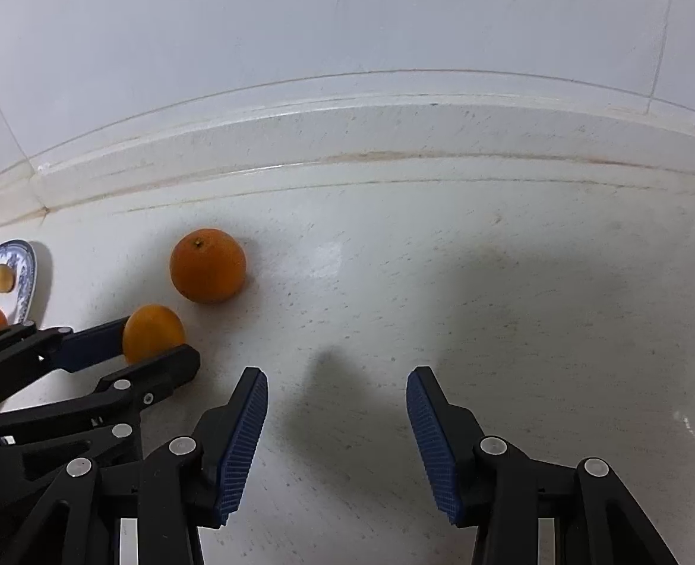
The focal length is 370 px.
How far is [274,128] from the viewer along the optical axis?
0.238 metres

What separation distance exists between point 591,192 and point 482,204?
9.3cm

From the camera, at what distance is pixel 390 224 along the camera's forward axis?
0.214 m

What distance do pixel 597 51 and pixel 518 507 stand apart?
285 millimetres

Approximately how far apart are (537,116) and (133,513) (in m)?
0.296

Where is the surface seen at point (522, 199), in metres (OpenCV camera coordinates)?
(0.116, -0.054, 0.218)

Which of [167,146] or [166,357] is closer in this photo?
[166,357]

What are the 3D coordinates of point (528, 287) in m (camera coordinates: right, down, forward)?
(0.095, 0.003, 0.177)

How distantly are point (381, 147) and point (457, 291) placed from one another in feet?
0.410

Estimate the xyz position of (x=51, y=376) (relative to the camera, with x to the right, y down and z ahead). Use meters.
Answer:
(-0.183, 0.059, 0.167)

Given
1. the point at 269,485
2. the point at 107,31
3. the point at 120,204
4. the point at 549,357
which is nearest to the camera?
the point at 269,485

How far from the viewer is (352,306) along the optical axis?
18.1cm

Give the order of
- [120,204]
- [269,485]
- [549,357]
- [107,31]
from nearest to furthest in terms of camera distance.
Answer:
[269,485] < [549,357] < [107,31] < [120,204]

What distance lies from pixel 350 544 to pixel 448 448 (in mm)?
72

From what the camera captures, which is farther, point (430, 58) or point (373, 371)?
point (430, 58)

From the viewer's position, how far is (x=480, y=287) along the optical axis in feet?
0.591

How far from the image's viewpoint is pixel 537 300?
0.560ft

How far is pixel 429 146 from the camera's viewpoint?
24.4 centimetres

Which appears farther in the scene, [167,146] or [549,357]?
[167,146]

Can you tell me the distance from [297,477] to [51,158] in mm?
356

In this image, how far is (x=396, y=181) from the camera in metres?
0.239

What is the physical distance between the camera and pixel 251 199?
0.244 m

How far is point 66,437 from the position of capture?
80mm
